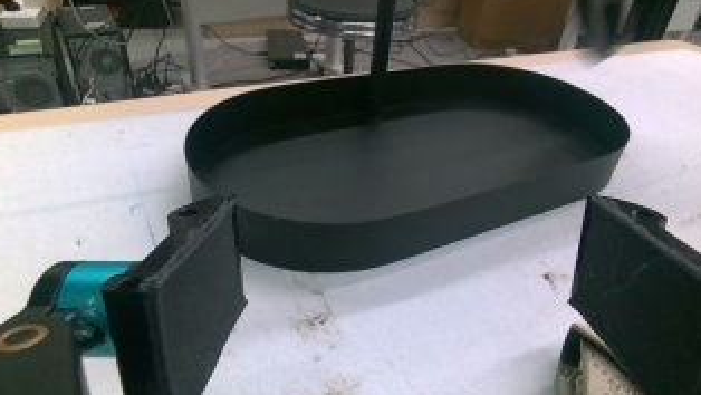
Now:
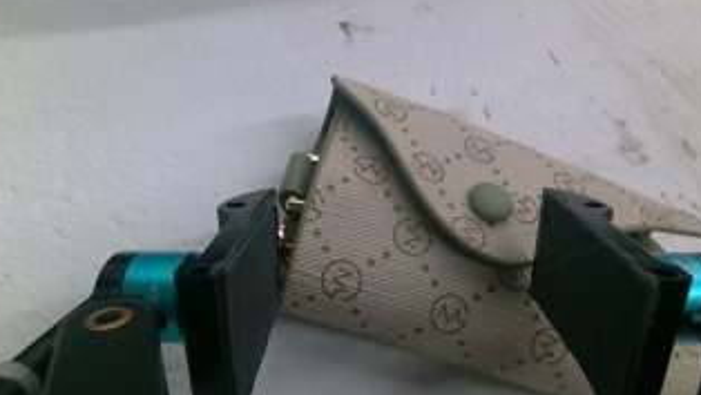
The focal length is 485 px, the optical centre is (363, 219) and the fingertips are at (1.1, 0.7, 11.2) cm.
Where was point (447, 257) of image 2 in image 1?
out of view
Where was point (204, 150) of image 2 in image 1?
[488, 380]
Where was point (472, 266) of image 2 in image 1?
out of view
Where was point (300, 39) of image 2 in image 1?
[521, 291]
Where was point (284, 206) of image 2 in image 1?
out of view
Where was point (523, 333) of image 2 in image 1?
out of view
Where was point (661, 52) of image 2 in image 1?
out of view
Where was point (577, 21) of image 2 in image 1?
out of view
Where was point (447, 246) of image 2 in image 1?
out of view
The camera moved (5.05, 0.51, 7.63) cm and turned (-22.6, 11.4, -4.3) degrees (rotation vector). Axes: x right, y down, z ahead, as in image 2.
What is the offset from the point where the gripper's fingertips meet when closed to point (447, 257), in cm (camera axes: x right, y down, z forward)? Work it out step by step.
Same point in image 1: out of view, so can't triangulate
Depth ≈ 11.9 cm
Right of the camera = (x - centre x) × depth / focal length = (447 - 363) × 11.9 / 485 = 2.1 cm
Down from the camera = (y - centre y) × depth / focal length = (257 - 219) × 11.9 / 485 = 0.9 cm
From the fingertips = (right, down, depth) - fingertips = (2.1, 0.9, 11.9) - (1.1, 0.7, 11.2) = (1.0, 0.2, 0.7) cm
Between the fingers? maybe
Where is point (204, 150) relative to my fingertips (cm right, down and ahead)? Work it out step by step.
Same point in image 1: (488, 380)
Lens distortion: small
With the camera's turn undone = (488, 380) rotated by (22.6, -11.4, 4.3) degrees = (380, 186)
Parallax in x = 380 - 204 = 176 px
Pixels from centre = 380 - 363 = 17 px
Depth = (focal length × move right - pixels from centre × move ahead) / parallax = (485 × 5.05 - 17 × 7.63) / 176 = (2449.25 - 129.71) / 176 = 2319.54 / 176 = 13.2 cm
Right of the camera = (x - centre x) × depth / focal length = (204 - 363) × 13.2 / 485 = -4.3 cm
Down from the camera = (y - centre y) × depth / focal length = (150 - 219) × 13.2 / 485 = -1.9 cm
From the fingertips = (right, down, depth) - fingertips = (-4.3, -1.9, 13.2) - (1.1, 0.7, 11.2) = (-5.4, -2.6, 2.0) cm
Between the fingers? no
